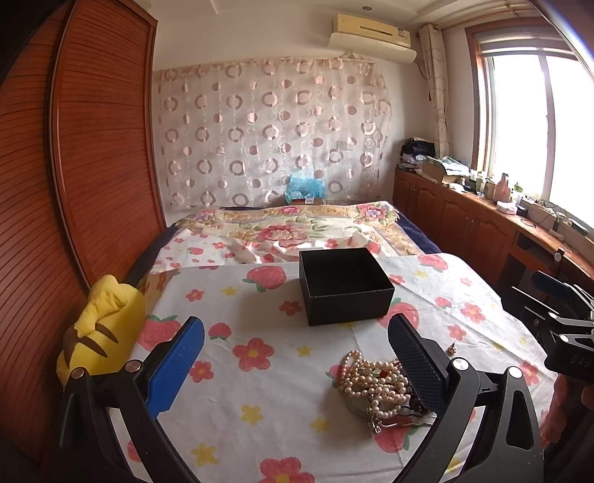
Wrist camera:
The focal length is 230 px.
Operator: Which is nearest the camera out of pixel (203, 279) and pixel (215, 187)?
Robot: Pixel (203, 279) is closer.
Operator: At what distance from the camera does pixel (375, 165) appear?
Robot: Depth: 2.10 metres.
Operator: What depth would a depth sensor at the camera report for pixel (406, 430)?
Robot: About 0.17 metres from the camera.
Operator: Let me know the depth of pixel (128, 159).
Robot: Estimated at 0.81 metres.
Operator: How far is pixel (371, 196) from me, looking through this camera?
Robot: Around 2.27 metres.
Operator: Say the depth of pixel (276, 159).
Robot: 2.02 metres, roughly.
Operator: I want to know how far pixel (371, 196) is from pixel (375, 165).
Robot: The distance is about 0.34 metres.
